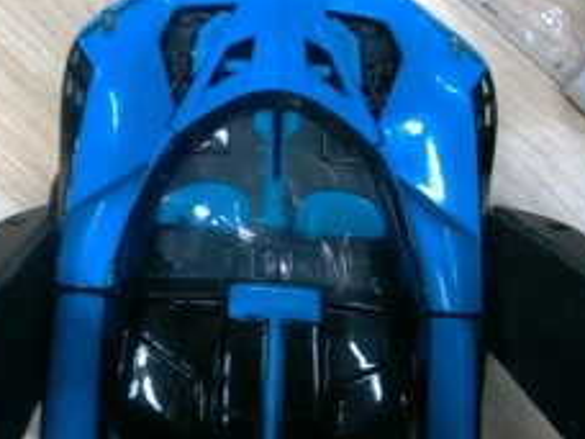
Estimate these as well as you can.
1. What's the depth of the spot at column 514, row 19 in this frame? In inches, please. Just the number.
4.7
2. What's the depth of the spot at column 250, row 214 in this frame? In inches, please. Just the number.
2.9
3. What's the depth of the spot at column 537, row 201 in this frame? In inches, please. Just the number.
4.5
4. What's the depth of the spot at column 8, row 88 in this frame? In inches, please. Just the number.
4.1
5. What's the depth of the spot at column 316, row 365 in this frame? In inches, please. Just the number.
2.6
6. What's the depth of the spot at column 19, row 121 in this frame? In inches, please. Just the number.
4.0
